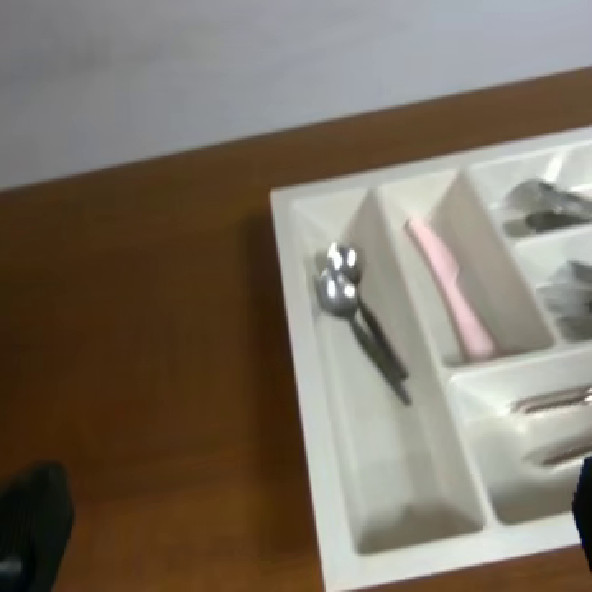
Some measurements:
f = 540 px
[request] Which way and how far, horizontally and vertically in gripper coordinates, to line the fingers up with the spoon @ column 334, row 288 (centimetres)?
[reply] Right: 0.6 cm, down: 11.6 cm
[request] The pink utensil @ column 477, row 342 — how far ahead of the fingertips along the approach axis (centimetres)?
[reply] Approx. 27.9 cm
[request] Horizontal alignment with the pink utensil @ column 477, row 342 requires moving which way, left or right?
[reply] Right
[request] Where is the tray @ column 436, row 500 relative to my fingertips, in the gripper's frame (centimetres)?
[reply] Right: 7.0 cm, down: 19.4 cm, forward: 17.7 cm
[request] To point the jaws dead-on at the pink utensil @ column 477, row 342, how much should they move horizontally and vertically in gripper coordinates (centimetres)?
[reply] Right: 11.4 cm, down: 13.8 cm
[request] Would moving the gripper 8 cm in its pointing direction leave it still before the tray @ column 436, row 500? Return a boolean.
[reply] True
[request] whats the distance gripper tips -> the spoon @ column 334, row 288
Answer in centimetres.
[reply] Approx. 34.9 cm
